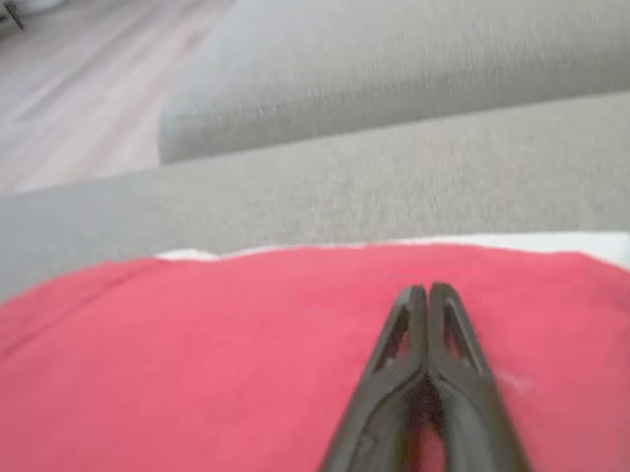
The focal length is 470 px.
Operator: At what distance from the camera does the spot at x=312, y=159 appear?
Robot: 262 mm
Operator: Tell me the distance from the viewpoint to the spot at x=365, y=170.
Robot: 235 mm
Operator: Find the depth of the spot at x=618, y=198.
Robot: 167 mm
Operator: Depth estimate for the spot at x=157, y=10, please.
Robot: 2359 mm
